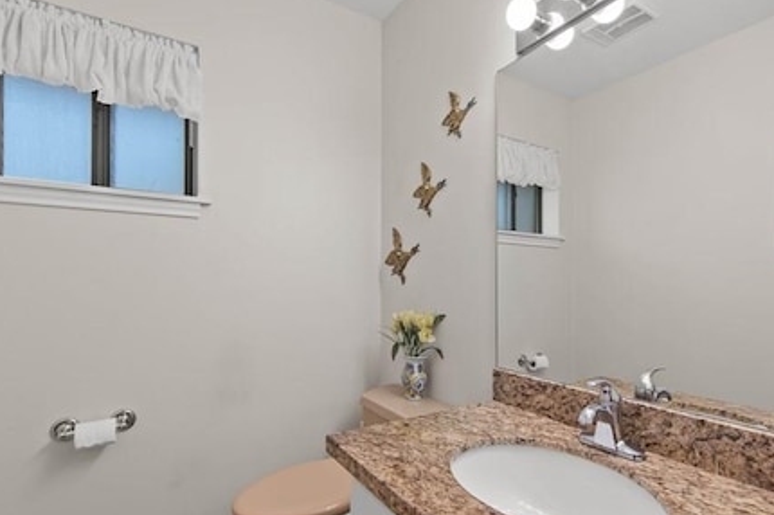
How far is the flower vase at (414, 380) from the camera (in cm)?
170.3
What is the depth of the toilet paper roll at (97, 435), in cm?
137.9
